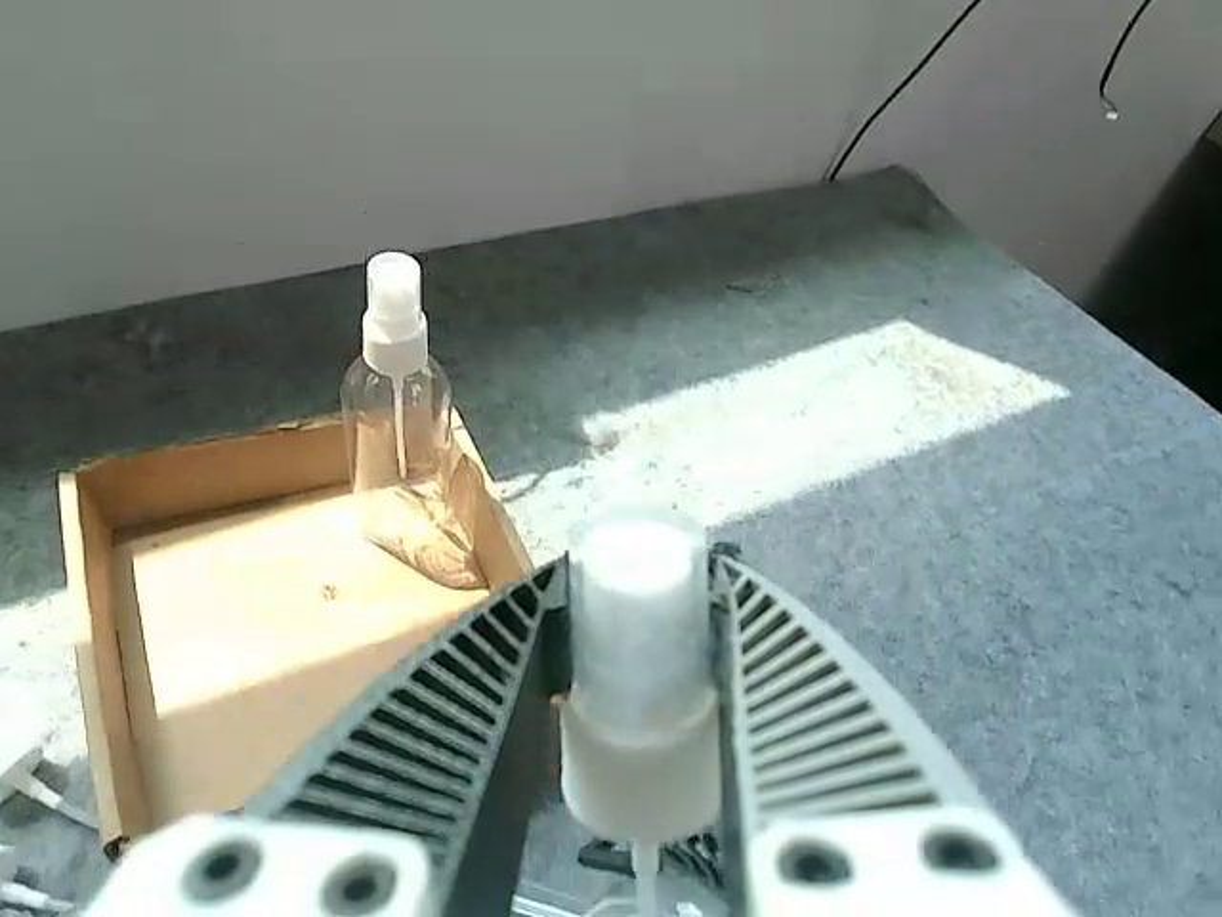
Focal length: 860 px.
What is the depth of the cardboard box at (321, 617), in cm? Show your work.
Physical size ≈ 14.4 cm
Edges: (77, 661), (475, 590)
Size in pixels = √((475 − 77)² + (661 − 590)²) = 404 px
Depth = focal length × physical size / size in pixels = 860 × 14.4 / 404 = 30.7 cm
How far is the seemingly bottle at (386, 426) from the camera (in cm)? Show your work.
Physical size ≈ 4.0 cm
Edges: (346, 433), (450, 416)
Size in pixels = √((450 − 346)² + (433 − 416)²) = 105 px
Depth = focal length × physical size / size in pixels = 860 × 4.0 / 105 = 32.8 cm
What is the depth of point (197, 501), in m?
0.361
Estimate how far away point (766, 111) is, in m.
0.598
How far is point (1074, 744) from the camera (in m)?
0.373
